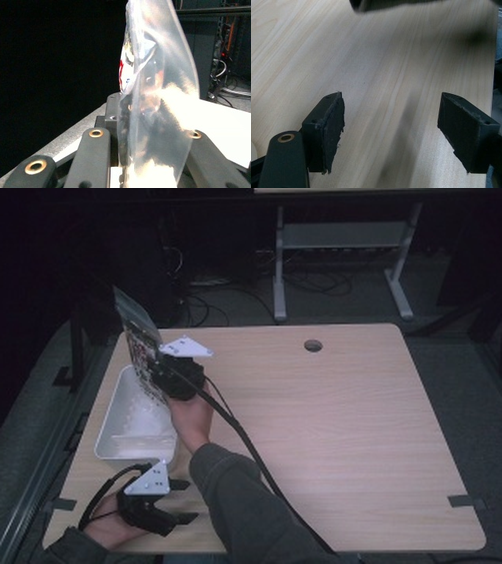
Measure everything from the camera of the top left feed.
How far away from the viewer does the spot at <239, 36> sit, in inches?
Roughly 56.8 inches from the viewpoint.
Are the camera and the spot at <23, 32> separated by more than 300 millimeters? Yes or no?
yes
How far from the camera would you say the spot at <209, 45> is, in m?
The depth is 1.090 meters.
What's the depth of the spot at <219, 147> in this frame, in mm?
The depth is 303 millimeters.
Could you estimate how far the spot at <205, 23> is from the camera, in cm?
Somewhere near 103.4 centimeters.
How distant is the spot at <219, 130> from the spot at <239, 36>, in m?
Looks like 1.449 meters.
